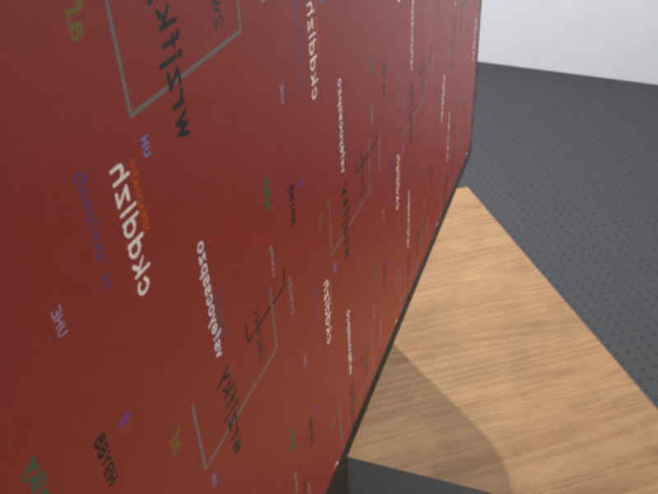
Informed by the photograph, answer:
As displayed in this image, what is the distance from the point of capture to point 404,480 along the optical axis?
1.614 ft

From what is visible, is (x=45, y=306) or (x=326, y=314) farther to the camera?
(x=326, y=314)

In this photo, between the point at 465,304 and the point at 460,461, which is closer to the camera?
the point at 460,461

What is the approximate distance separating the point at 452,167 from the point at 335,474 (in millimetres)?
241

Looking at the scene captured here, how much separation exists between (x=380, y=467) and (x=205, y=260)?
1.201 ft

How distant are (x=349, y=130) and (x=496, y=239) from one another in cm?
50.1

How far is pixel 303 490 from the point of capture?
278mm

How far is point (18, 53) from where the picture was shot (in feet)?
0.347

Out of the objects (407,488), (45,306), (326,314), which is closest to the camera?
(45,306)

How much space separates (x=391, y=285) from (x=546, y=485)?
22.3cm

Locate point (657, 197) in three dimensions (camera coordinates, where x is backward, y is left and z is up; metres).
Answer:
(-2.477, -1.092, 0.165)

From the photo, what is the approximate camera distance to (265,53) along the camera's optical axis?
185mm

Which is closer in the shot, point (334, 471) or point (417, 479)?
point (334, 471)

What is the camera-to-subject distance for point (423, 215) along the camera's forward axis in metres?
0.419

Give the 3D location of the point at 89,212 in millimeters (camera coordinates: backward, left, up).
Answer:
(-127, 41, 6)

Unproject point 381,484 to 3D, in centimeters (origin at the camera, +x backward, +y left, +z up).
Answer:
(-49.0, -3.4, -15.6)

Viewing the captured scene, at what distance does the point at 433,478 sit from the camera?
49.2 centimetres

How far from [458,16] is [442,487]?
0.295 metres

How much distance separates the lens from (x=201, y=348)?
0.177 m

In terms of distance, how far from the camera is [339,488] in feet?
1.224

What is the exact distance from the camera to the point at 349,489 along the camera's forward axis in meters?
0.488

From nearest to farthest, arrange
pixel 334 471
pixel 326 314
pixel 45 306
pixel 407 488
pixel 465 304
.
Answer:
pixel 45 306 < pixel 326 314 < pixel 334 471 < pixel 407 488 < pixel 465 304

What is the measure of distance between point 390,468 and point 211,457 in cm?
33.0
